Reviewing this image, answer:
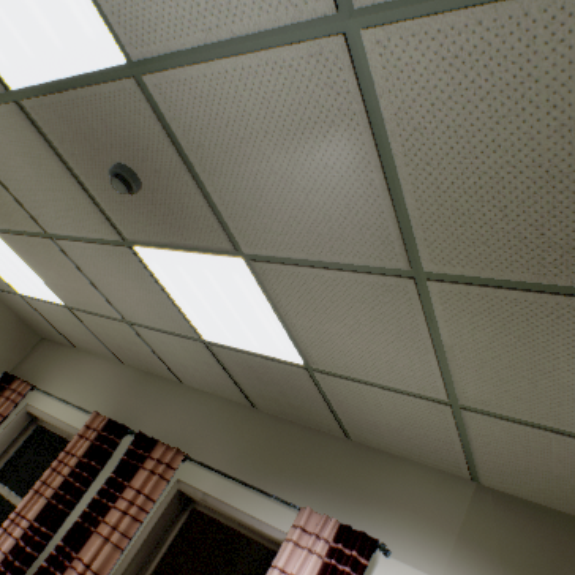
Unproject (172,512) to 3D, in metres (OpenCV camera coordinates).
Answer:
(-0.98, 1.95, 4.19)

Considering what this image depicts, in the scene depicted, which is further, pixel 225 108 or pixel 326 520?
pixel 326 520

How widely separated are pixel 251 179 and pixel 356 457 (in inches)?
98.4

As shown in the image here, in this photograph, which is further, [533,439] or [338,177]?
[533,439]

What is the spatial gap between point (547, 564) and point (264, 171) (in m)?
2.78

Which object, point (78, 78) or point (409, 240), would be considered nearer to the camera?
point (409, 240)

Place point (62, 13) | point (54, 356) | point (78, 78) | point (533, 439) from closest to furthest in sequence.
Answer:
point (62, 13), point (78, 78), point (533, 439), point (54, 356)

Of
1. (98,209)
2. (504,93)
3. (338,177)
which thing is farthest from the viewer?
(98,209)

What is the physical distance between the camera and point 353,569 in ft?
10.1

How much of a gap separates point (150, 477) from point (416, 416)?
249 cm

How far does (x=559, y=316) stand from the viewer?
1.88 m

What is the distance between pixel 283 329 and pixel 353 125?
161 centimetres

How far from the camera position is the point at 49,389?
602 cm

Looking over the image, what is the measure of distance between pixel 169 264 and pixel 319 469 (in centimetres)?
197

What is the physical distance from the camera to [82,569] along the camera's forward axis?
381cm

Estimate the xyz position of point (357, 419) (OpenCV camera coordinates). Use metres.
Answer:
(0.51, 0.96, 3.54)

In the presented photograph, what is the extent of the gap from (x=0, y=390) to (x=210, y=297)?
4248mm

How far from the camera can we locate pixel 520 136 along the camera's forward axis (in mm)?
1478

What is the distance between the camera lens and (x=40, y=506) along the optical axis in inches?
177

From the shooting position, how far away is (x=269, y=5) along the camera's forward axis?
1608mm

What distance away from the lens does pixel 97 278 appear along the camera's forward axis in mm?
4116

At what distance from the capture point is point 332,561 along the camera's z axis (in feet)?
10.3

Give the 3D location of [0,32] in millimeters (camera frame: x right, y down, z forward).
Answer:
(-1268, -1112, 2397)
